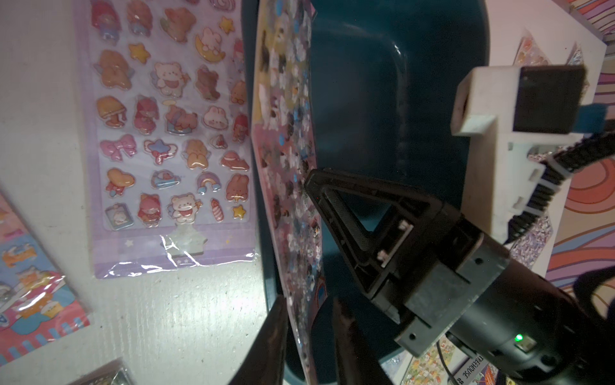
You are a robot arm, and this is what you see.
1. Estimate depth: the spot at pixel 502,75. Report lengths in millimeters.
110mm
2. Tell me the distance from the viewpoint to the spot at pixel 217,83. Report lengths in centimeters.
14.1cm
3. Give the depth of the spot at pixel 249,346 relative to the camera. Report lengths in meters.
0.184m
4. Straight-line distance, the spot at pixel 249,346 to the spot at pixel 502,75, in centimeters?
24.6cm
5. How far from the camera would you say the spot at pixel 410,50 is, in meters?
0.176m
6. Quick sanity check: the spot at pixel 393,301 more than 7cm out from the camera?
yes
